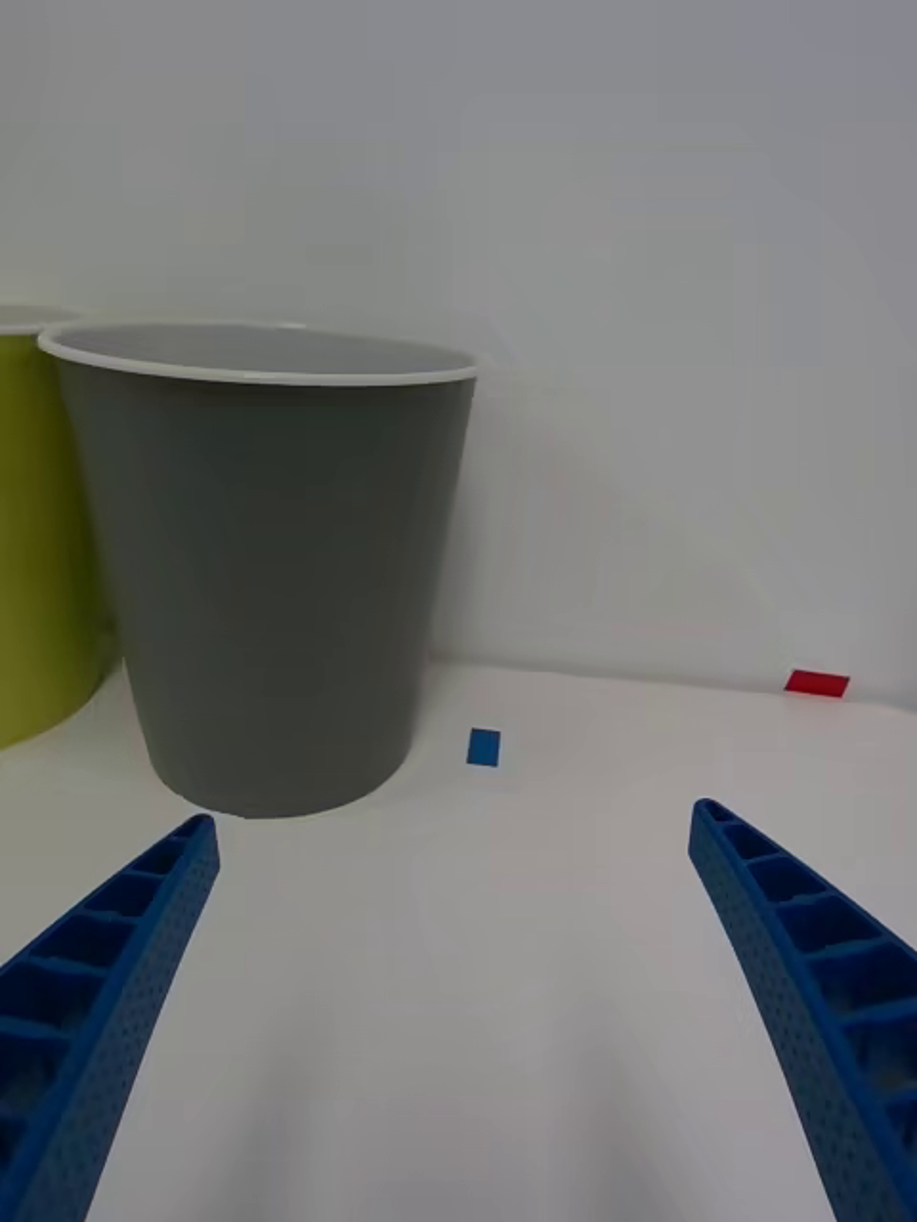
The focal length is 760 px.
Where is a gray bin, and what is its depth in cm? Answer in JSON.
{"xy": [272, 554], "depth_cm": 31.8}
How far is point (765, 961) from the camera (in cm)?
10.9
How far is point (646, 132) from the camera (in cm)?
40.6
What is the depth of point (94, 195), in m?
0.438
